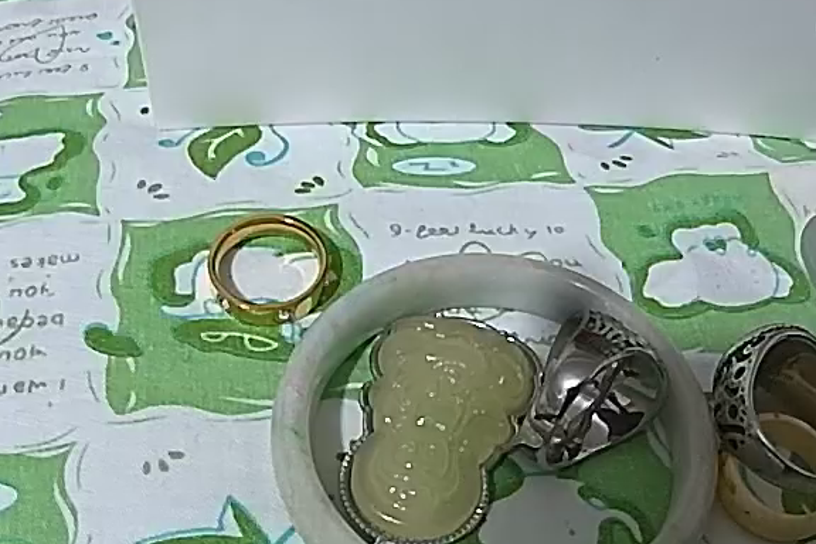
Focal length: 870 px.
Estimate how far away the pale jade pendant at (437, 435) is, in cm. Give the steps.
Actual size ≈ 2.3 cm
Endpoints: (364, 414), (503, 455)
Size in the image = √((503 − 364)² + (455 − 414)²) = 145 px
Depth = focal length × actual size / size in the image = 870 × 2.3 / 145 = 13.8 cm
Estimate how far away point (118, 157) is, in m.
0.17
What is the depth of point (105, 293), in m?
0.15
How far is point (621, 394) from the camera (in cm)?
13.4
